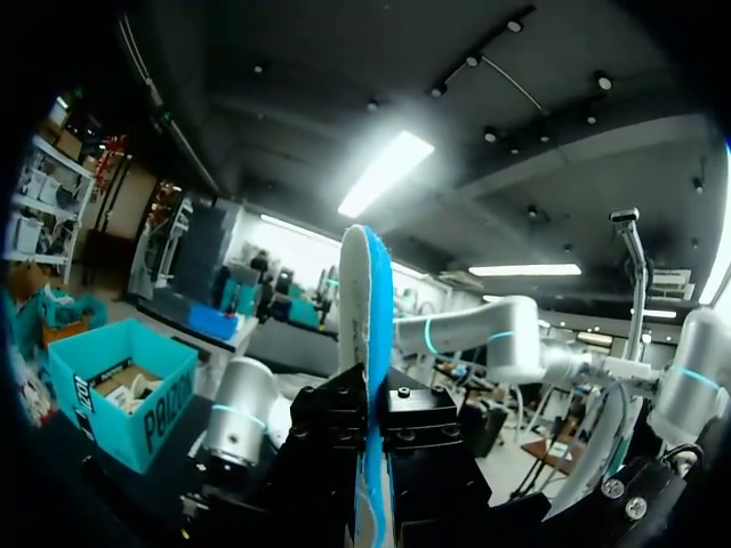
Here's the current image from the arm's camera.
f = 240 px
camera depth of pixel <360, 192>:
2.51 metres
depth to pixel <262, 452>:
0.46 metres
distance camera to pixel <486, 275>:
4.55 metres
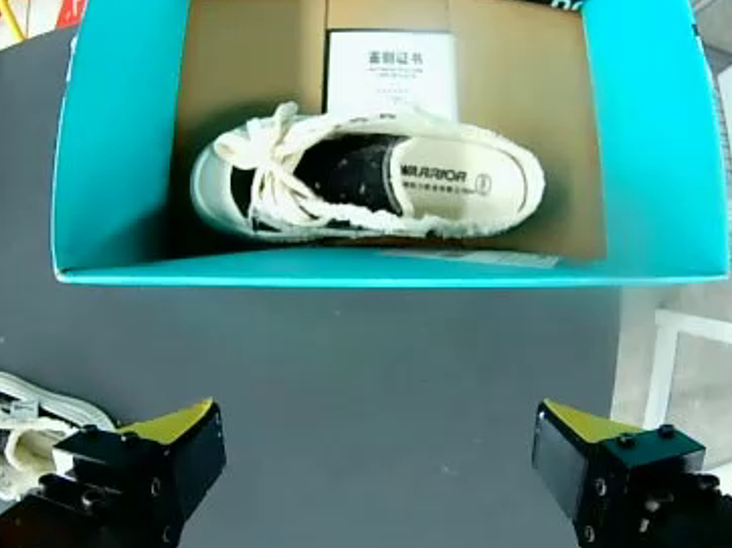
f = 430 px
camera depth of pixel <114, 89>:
0.24 metres
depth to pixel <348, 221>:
0.26 metres
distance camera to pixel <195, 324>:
0.35 metres
